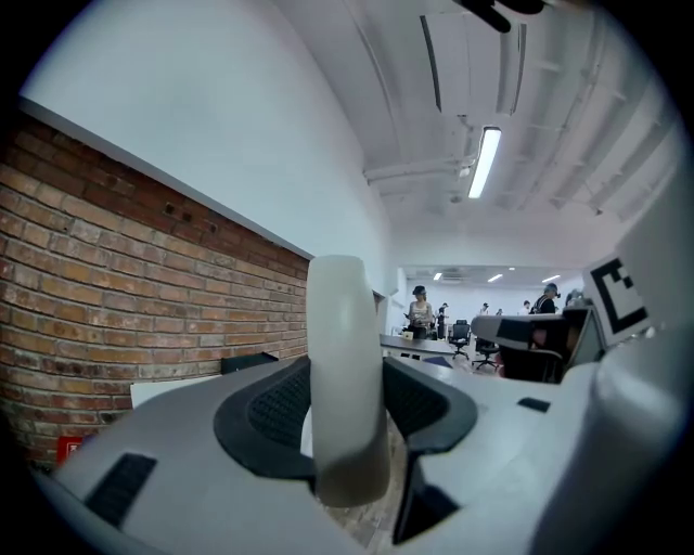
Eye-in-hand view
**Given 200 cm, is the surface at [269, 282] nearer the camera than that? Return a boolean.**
True

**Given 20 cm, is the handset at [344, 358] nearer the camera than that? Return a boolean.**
True

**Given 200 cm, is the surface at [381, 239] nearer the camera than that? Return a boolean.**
False

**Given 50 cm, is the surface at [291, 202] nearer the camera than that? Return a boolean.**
False

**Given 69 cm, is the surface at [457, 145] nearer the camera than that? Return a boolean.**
False

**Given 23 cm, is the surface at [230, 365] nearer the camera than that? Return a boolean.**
False

